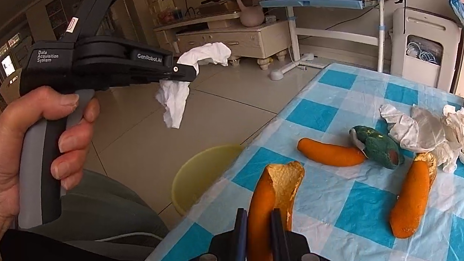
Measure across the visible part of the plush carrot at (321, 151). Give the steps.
Real size ≈ 7.0 cm
Endpoints: (297, 147), (364, 160)
Size in pixels = sqrt((364 - 297)^2 + (160 - 147)^2) = 68 px
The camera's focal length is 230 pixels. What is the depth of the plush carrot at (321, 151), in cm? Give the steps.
Depth = focal length * real size / size in pixels = 230 * 7.0 / 68 = 23.7 cm
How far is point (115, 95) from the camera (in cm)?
190.2
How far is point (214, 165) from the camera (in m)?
0.577
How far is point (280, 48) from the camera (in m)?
1.435
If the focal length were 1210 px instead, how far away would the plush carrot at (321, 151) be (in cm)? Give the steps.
Depth = focal length * real size / size in pixels = 1210 * 7.0 / 68 = 124.6 cm
